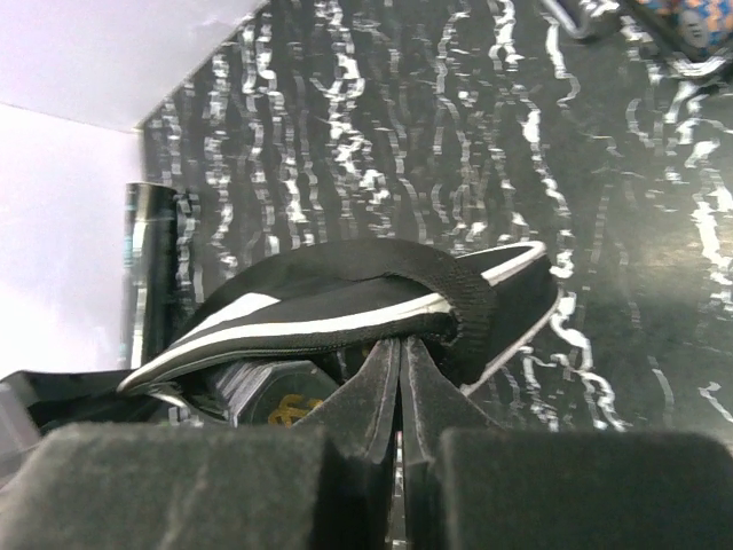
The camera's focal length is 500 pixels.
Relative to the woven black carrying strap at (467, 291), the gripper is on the left.
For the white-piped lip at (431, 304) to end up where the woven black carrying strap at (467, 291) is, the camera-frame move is 1.1cm right, 0.4cm up and 0.0cm forward.
